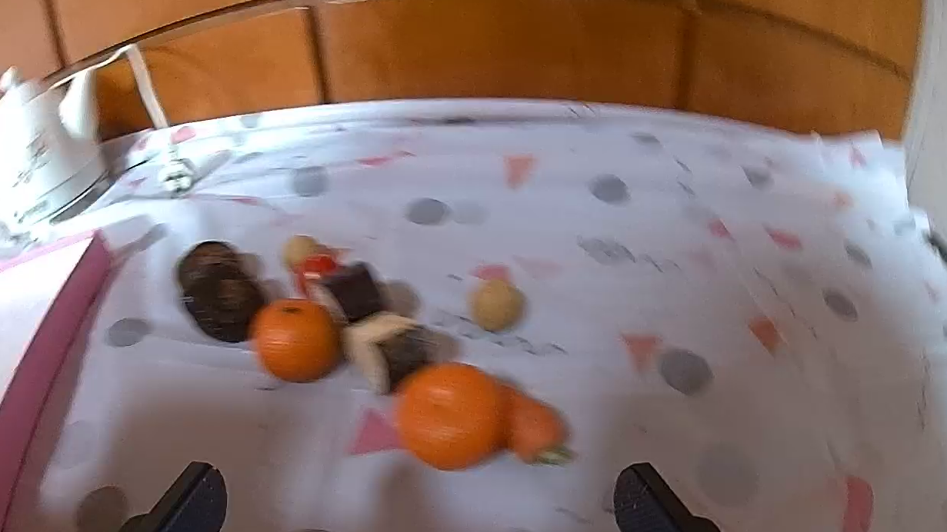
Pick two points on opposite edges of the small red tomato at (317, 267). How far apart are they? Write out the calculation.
Physical size ~ 2.7 cm
Edges: (297, 286), (332, 254)
Size in pixels = sqrt((332 - 297)**2 + (286 - 254)**2) = 47 px
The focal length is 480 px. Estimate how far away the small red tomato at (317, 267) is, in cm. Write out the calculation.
Depth = focal length * physical size / size in pixels = 480 * 2.7 / 47 = 27.6 cm
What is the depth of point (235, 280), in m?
0.25
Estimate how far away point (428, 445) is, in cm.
17.2
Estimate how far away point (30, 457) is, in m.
0.18
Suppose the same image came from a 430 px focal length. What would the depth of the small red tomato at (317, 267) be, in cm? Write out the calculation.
Depth = focal length * physical size / size in pixels = 430 * 2.7 / 47 = 24.7 cm
